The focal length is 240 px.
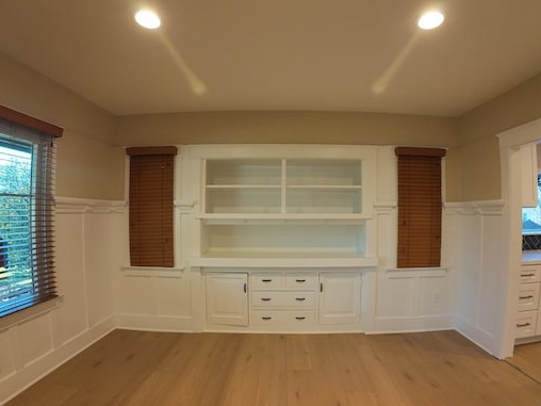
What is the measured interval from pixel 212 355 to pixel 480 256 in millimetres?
2828

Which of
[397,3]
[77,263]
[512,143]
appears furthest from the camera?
[77,263]

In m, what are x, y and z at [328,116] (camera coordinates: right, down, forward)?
(0.67, -0.94, 2.65)

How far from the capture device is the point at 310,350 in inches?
88.6

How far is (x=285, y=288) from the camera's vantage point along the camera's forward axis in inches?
103

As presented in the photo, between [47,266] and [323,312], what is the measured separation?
8.47 feet

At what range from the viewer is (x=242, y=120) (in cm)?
271

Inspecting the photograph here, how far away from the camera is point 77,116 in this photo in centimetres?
241

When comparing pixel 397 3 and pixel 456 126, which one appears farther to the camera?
pixel 456 126

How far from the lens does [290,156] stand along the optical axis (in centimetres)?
268

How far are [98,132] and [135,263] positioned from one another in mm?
1439

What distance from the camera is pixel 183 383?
6.13 feet

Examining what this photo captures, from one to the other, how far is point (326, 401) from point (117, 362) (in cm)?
182

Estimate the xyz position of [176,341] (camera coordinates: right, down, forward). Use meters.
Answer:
(-0.95, 1.44, 2.48)

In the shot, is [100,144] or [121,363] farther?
[100,144]

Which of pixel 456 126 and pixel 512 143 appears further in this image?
pixel 456 126

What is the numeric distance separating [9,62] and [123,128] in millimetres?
1015

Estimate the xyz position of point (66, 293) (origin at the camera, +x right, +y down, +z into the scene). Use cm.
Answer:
(-182, 83, 227)

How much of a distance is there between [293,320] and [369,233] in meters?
1.28

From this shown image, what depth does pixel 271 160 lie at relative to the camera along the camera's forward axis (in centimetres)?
285

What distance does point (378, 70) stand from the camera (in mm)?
1828

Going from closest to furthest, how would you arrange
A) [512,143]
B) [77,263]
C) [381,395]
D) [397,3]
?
[397,3]
[381,395]
[512,143]
[77,263]

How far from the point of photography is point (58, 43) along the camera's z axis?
5.58ft
